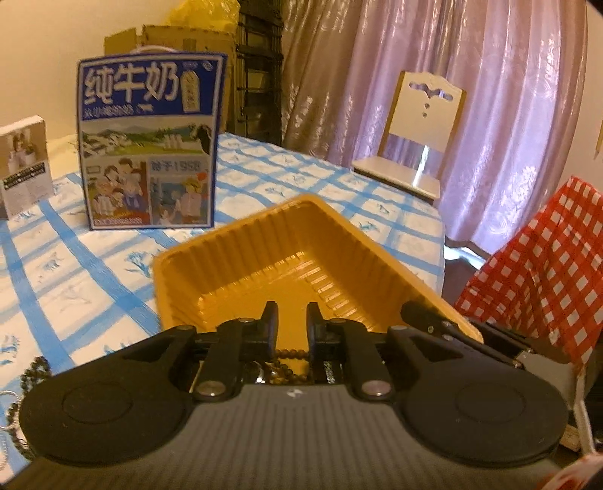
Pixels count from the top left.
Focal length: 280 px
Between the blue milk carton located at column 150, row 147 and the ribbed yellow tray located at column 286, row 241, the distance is 9.3 inches.
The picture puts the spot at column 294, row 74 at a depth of 62.1 inches.
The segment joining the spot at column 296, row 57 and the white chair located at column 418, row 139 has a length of 36.2 inches.
